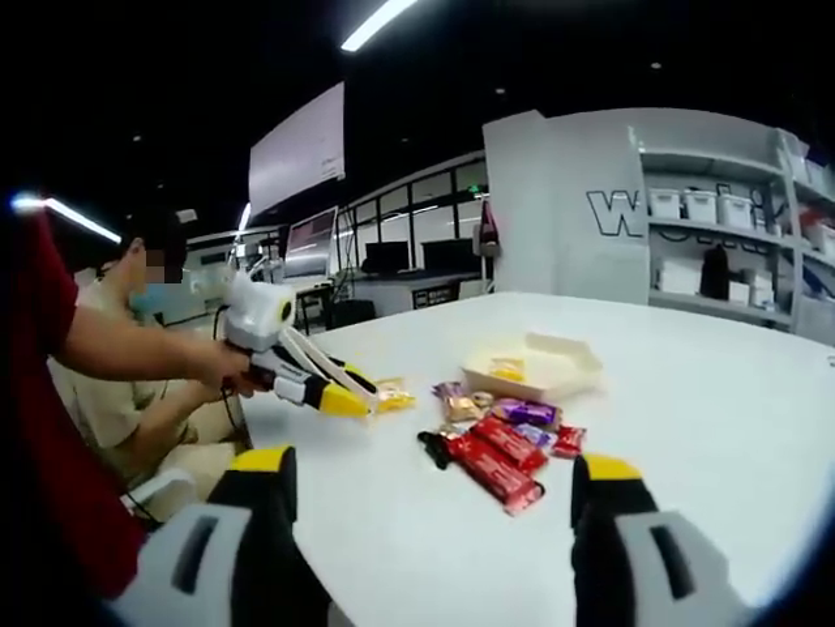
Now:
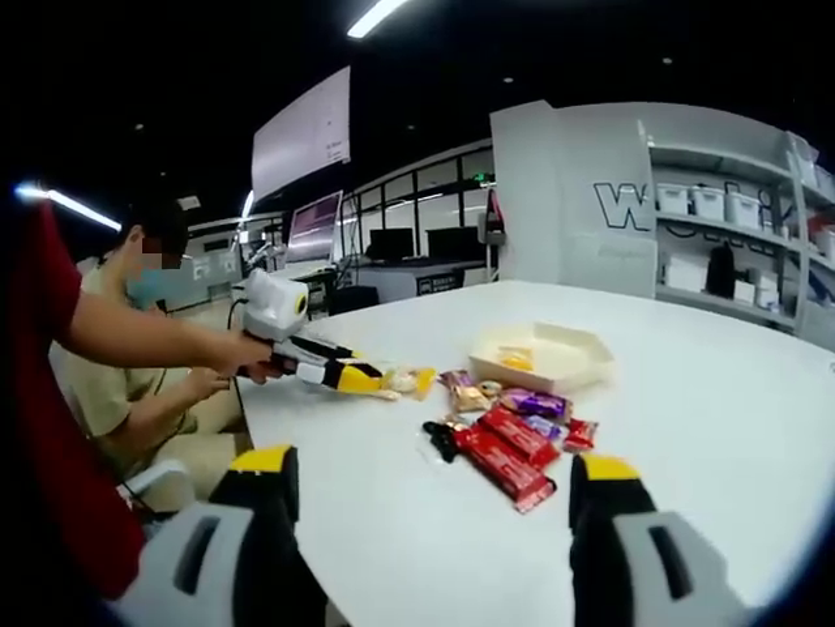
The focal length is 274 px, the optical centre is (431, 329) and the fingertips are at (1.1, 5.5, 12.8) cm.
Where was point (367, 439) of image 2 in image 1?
[364, 449]
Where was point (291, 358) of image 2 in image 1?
[269, 371]
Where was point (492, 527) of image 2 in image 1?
[484, 529]
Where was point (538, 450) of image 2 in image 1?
[527, 456]
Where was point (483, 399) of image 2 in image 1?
[475, 409]
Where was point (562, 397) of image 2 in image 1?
[552, 405]
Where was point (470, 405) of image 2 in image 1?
[462, 415]
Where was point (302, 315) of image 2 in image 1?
[287, 323]
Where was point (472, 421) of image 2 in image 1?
[465, 430]
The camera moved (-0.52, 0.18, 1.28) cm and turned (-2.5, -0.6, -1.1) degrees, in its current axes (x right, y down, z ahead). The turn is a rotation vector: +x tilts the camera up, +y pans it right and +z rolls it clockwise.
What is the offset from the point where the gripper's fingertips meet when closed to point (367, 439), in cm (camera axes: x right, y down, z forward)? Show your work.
In image 1: (364, 449)
Lens distortion: small
Corrected for the turn = (364, 449) rotated by (2.5, 0.6, 1.1) degrees = (366, 433)
Shift in y = 433 - 439 = -6 px, too small to triangulate
Depth by eye ≈ 24.4 cm
Right of the camera ≈ -6.2 cm
Down from the camera ≈ 10.6 cm
Offset = (right, down, depth) - fingertips = (-6.2, 10.6, 24.4) - (1.1, 5.5, 12.8) = (-7.3, 5.1, 11.6) cm
Is that point where the fingertips would close? no
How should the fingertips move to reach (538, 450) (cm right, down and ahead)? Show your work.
In image 1: (527, 456)
Lens distortion: too large to triangulate
Depth by eye ≈ 19.8 cm
Right of the camera ≈ 8.7 cm
Down from the camera ≈ 9.9 cm
Offset = (right, down, depth) - fingertips = (8.7, 9.9, 19.8) - (1.1, 5.5, 12.8) = (7.6, 4.4, 7.0) cm
Is that point where the fingertips would close? no
